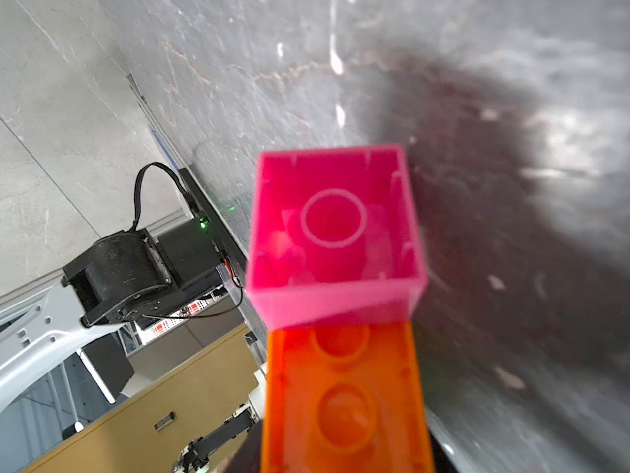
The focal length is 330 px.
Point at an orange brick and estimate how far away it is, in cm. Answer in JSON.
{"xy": [346, 472], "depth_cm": 6.6}
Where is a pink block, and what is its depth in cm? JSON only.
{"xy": [336, 254], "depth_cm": 6.9}
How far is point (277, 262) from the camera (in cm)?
7.2
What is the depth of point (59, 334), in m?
0.334
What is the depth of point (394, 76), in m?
0.066
